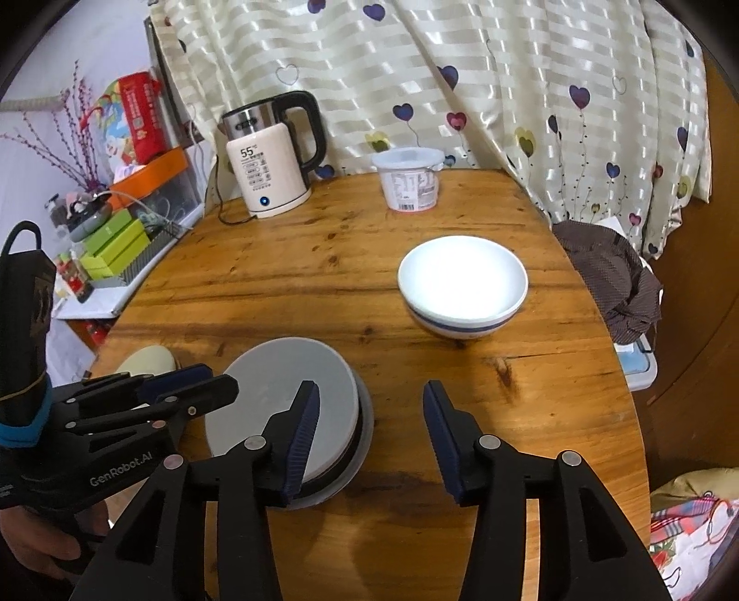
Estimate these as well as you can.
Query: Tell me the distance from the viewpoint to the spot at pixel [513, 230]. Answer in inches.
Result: Somewhere near 14.4in.
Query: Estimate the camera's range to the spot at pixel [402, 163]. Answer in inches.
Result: That's 14.5in.
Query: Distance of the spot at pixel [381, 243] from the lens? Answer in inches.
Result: That's 15.2in.
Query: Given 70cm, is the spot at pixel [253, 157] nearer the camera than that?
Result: yes
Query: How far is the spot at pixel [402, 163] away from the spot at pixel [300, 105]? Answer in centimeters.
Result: Best guess: 25.7cm.
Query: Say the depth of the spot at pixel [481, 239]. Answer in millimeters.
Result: 254mm from the camera.
